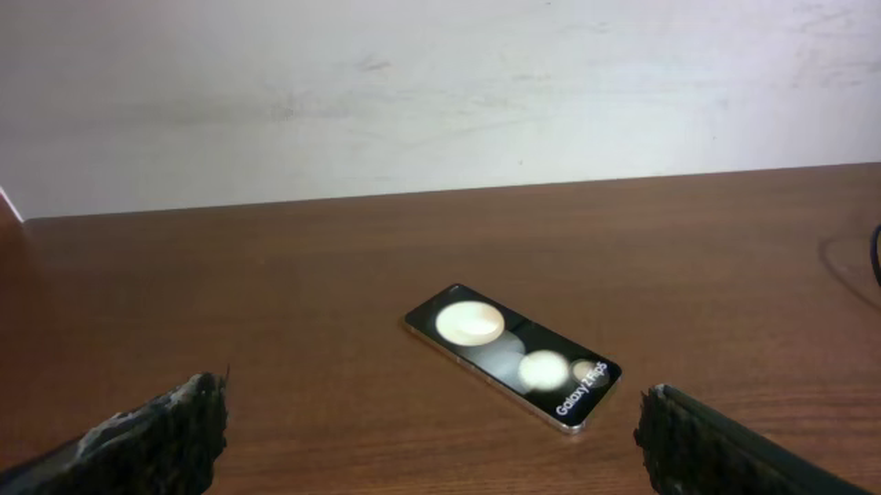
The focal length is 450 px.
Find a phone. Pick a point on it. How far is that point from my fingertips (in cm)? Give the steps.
Where the fingertips would meet: at (436, 406), depth: about 9.5 cm
Phone: at (512, 354), depth: about 33.6 cm
Forward = object depth - fingertip depth = 33.6 - 9.5 = 24.1 cm
Right of the fingertips: about 5.5 cm
Down from the fingertips: about 4.6 cm
Distance = sqrt(forward^2 + right^2 + down^2) = sqrt(24.1^2 + 5.5^2 + 4.6^2) = 25.1 cm
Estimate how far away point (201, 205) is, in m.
0.62
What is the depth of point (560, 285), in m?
0.42
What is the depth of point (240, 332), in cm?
38.6
